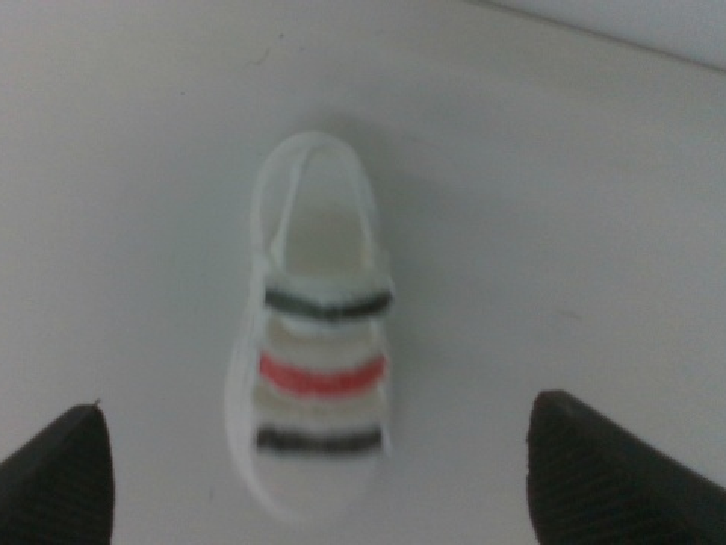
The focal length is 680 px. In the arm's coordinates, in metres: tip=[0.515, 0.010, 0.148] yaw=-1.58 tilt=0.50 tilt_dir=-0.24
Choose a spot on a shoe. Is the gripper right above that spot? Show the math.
Shoe: pixel (306, 392)
Going straight down, the gripper lands at: (272, 394)
Error right in the picture ≈ 0.012 m
Error up in the picture ≈ 0.000 m
Picture right, in the arm's axes = (cos(yaw), sin(yaw)) = (cos(-1.58), sin(-1.58)) = (-0.009, -1.000)
Picture up, in the arm's axes = (-sin(yaw), cos(yaw)) = (1.000, -0.009)
Move = error right × picture right + error up × picture up = 0.012 × (-0.009, -1.000) + 0.000 × (1.000, -0.009) = (0.000, -0.012) m
New position = tip + move = (0.515, 0.010) + (0.000, -0.012) = (0.515, -0.002) m
Length of the move = √(0.000² + (-0.012)²) = 0.012 m
Lined up (within 0.02 m)? 0.012 < 0.02, so yes
